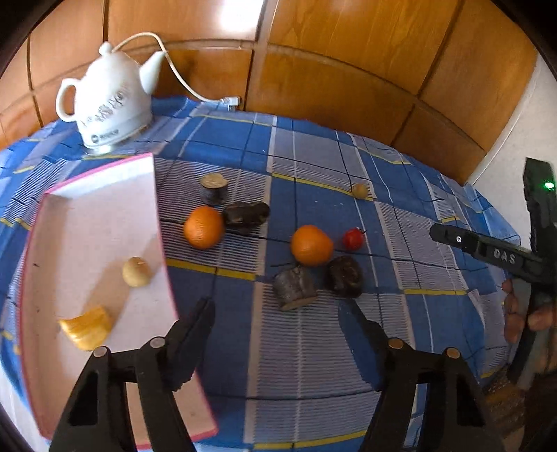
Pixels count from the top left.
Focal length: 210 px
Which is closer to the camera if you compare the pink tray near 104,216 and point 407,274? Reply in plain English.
Of point 407,274 and the pink tray near 104,216, the one nearer the lens is the pink tray near 104,216.
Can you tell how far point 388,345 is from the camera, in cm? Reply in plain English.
Measured from the camera, point 388,345 is 6.9 cm away.
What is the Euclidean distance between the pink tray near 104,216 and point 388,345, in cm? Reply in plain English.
The vector from the pink tray near 104,216 to point 388,345 has a length of 28.4 cm.
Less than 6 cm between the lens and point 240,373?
No.
